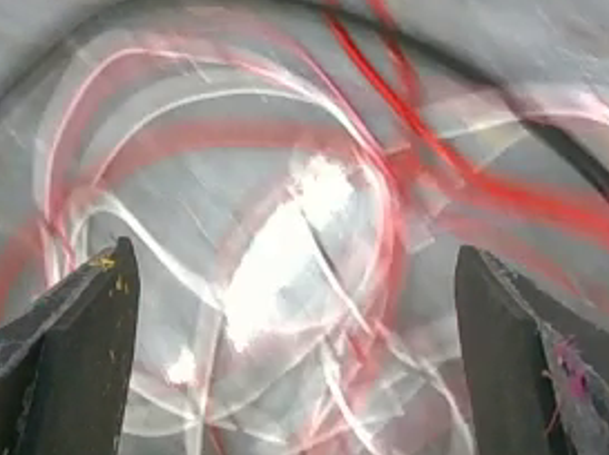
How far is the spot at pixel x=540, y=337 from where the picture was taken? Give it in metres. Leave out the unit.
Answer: 0.102
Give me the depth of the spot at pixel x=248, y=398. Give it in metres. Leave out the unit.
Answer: 0.264
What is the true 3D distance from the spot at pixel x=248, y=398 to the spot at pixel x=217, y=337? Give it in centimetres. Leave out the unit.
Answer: 2.0
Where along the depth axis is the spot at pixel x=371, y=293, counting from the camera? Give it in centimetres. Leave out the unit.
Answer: 25.7
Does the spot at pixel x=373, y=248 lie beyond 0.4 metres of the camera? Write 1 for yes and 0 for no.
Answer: 0
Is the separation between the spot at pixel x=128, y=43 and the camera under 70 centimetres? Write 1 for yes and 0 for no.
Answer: 1
